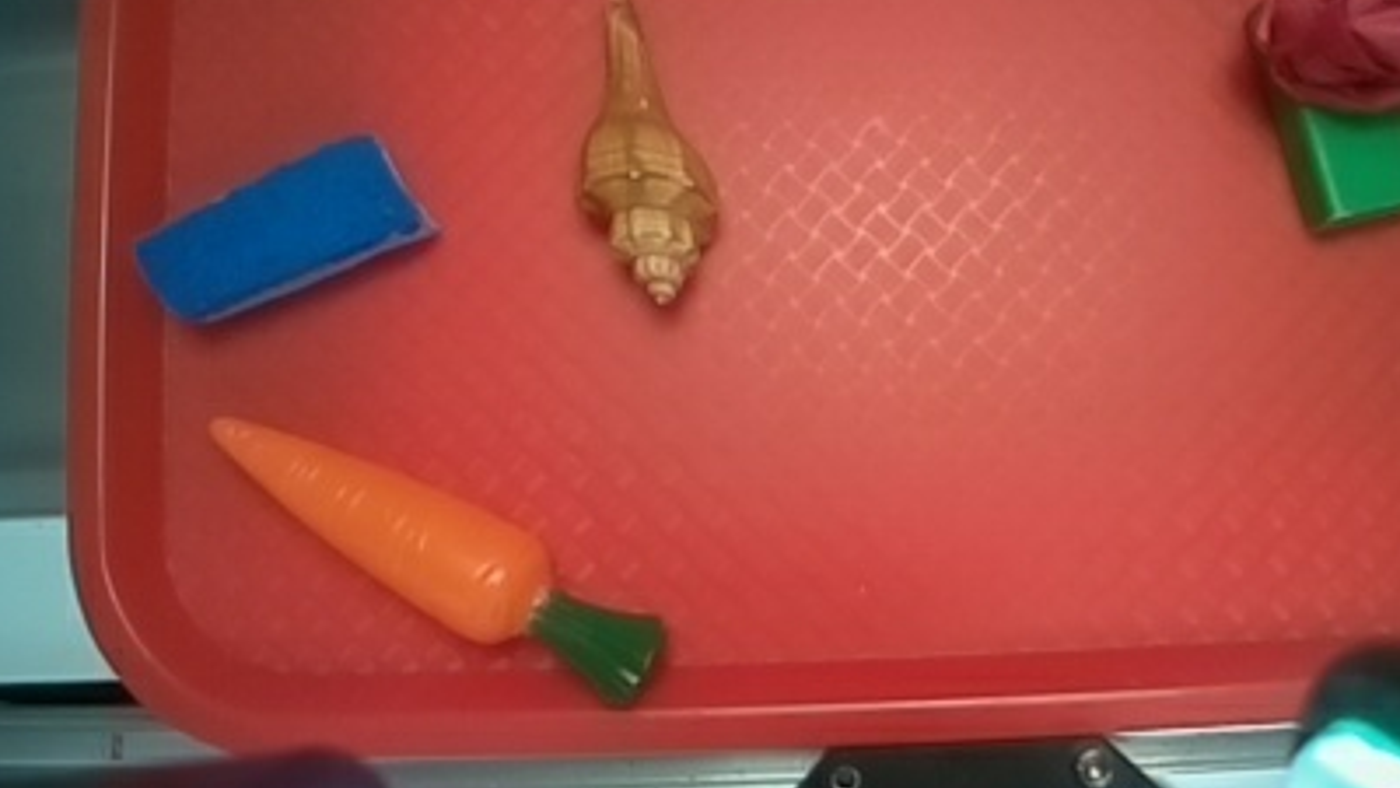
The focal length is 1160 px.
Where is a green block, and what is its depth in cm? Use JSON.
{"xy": [1359, 166], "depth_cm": 28.3}
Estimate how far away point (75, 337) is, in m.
0.27
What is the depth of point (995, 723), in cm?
27.2
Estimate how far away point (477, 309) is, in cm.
29.0
